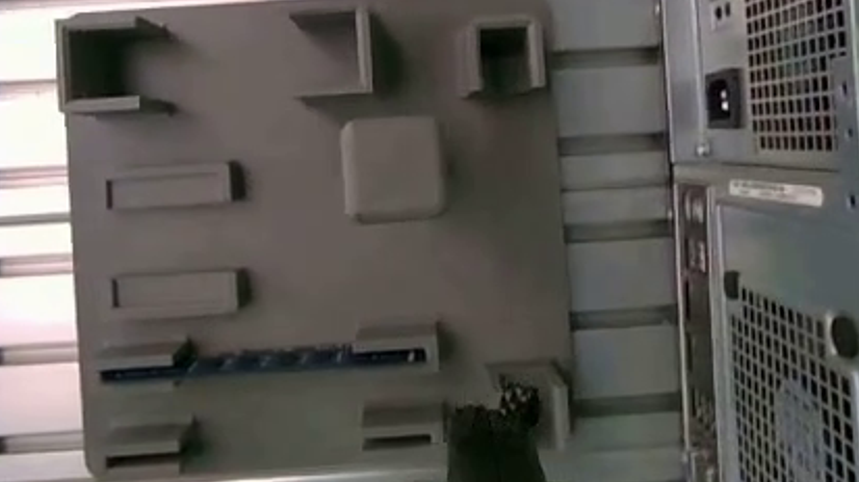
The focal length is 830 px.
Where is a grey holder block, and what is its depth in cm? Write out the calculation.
Pixel: (94, 42)
Opposite edges: (111, 15), (114, 112)
Size in the image = sqrt((114 - 111)**2 + (112 - 15)**2) = 97 px
Real size ~ 3.9 cm
Distance = focal length * real size / size in the image = 830 * 3.9 / 97 = 33.4 cm
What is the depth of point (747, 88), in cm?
31.4
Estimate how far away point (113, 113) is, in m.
0.366
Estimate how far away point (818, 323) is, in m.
0.237
